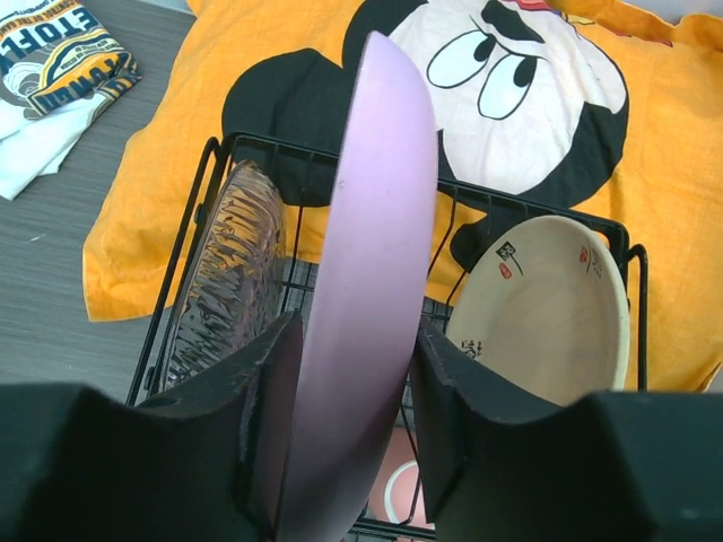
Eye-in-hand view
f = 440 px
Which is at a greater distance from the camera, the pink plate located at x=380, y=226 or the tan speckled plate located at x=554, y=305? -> The tan speckled plate
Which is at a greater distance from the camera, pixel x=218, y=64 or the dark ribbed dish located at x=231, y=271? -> Pixel x=218, y=64
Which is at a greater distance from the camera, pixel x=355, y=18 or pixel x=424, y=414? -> Pixel x=355, y=18
